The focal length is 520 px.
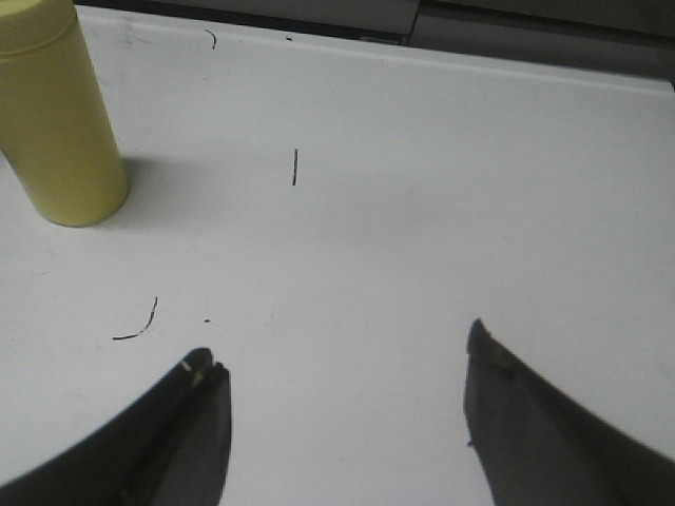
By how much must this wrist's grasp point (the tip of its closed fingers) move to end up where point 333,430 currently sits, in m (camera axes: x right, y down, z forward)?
(-0.003, 0.083, 0.198)

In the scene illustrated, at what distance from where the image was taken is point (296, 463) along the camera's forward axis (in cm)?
30.3

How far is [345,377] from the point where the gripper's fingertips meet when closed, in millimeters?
224

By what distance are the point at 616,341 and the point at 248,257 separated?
27.1 cm

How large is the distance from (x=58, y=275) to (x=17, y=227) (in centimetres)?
5.0

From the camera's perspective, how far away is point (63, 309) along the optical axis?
33.2cm

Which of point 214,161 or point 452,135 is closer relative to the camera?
point 214,161

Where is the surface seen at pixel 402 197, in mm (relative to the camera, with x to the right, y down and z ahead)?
(55, -35, 420)

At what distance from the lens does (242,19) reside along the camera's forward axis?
504 mm

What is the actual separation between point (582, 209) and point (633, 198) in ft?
0.179

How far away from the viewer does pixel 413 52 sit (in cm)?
51.6

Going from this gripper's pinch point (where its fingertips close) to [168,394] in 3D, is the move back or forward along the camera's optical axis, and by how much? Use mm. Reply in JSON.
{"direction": "back", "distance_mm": 27}

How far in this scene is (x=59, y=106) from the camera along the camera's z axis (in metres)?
0.278

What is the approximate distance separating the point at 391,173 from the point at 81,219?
23.6 centimetres

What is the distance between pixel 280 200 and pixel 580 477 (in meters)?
0.349

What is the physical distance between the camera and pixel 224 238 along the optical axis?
0.376 m

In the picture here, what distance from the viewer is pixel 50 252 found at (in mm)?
351

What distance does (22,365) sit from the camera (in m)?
0.310

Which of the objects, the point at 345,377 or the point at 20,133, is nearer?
the point at 20,133

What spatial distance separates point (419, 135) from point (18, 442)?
0.365 metres

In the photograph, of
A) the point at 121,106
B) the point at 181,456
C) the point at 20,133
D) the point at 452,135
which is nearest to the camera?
the point at 181,456

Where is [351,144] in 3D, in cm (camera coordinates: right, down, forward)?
(1.5, -8.2, 44.3)

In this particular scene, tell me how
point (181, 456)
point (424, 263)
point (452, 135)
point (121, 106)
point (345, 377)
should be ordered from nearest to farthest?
point (181, 456) → point (345, 377) → point (424, 263) → point (121, 106) → point (452, 135)

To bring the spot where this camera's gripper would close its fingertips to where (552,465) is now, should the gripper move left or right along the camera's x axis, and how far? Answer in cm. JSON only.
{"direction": "right", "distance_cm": 2.7}

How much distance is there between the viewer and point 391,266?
15.10 inches

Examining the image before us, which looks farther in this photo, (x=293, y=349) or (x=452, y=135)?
(x=452, y=135)

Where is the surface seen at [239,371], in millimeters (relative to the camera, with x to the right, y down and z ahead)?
(-59, 82, 326)
